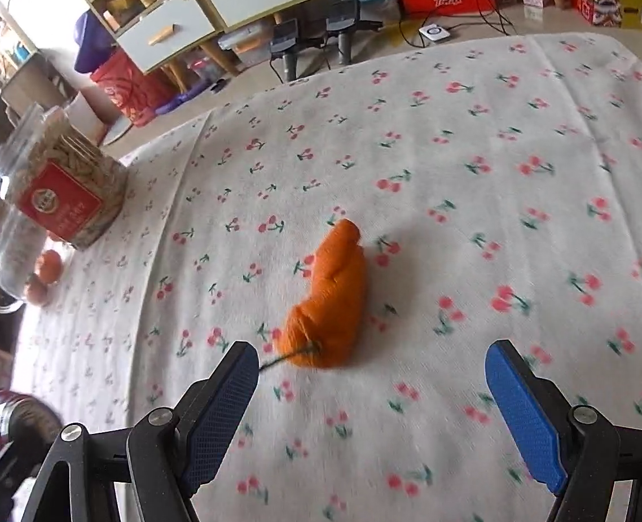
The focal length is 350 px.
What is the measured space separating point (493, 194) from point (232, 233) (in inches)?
6.26

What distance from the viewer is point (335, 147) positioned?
21.8 centimetres

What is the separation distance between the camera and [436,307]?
0.481 feet

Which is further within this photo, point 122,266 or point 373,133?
point 122,266

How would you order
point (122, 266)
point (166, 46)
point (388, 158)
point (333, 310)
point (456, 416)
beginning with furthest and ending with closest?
point (166, 46)
point (122, 266)
point (388, 158)
point (333, 310)
point (456, 416)

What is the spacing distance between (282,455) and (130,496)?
12.8 centimetres

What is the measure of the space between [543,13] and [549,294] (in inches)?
40.71

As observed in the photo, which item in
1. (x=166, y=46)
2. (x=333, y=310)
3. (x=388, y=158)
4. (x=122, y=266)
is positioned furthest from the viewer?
(x=166, y=46)

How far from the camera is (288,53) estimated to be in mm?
846

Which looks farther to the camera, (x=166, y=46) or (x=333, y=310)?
(x=166, y=46)

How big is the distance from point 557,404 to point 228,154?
27.0 centimetres

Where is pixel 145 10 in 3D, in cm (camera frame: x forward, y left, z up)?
(80.1, 60.5, 78.5)

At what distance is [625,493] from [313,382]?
0.150m

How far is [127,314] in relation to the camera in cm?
23.2

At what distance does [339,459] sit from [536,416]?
0.313 feet

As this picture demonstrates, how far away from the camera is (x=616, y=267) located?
11.4 centimetres

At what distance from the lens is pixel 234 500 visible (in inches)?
5.67

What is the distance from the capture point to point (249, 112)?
0.281 metres

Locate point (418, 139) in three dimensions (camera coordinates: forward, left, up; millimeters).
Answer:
(193, -57, 73)

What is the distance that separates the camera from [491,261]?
0.471 ft

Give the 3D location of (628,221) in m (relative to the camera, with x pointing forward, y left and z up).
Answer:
(0.117, -0.146, 0.019)

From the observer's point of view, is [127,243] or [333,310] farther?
[127,243]

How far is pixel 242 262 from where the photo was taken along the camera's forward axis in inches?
8.16
